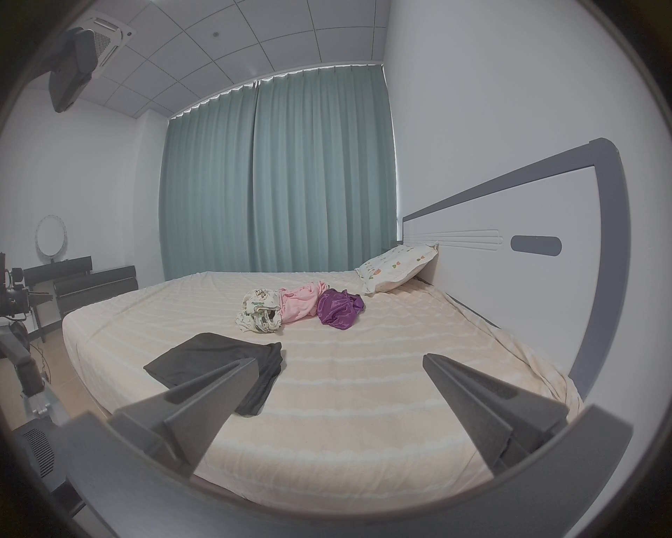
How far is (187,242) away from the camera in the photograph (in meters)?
2.049

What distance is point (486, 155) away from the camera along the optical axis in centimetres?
40.6

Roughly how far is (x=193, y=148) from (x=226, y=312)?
2661mm

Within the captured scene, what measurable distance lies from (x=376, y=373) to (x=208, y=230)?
2.468m

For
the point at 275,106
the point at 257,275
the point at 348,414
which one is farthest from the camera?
the point at 275,106

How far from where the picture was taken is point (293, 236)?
75.96 inches

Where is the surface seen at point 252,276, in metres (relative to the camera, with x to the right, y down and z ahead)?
(-0.716, 0.055, 1.489)

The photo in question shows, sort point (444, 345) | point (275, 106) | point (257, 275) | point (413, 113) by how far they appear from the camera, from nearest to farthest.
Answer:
point (444, 345) < point (413, 113) < point (257, 275) < point (275, 106)

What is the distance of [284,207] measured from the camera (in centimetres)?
187.9

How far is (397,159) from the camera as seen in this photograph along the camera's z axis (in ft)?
5.321

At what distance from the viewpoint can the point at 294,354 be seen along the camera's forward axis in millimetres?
424

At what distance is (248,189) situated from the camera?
1868 mm

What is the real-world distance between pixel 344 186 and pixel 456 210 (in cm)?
137.1

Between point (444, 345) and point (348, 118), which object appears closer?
point (444, 345)

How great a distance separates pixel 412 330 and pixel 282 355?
0.378 metres

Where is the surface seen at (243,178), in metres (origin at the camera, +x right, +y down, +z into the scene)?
(-1.071, -1.061, 1.845)

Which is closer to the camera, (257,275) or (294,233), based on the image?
(257,275)

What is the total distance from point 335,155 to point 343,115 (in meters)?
0.516

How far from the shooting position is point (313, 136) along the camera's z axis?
1.716 metres

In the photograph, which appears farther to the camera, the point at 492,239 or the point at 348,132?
the point at 348,132

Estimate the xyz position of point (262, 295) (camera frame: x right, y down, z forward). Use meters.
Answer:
(-0.283, 0.101, 0.673)

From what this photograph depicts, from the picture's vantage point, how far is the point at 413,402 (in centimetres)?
25.6

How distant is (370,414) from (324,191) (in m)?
1.902
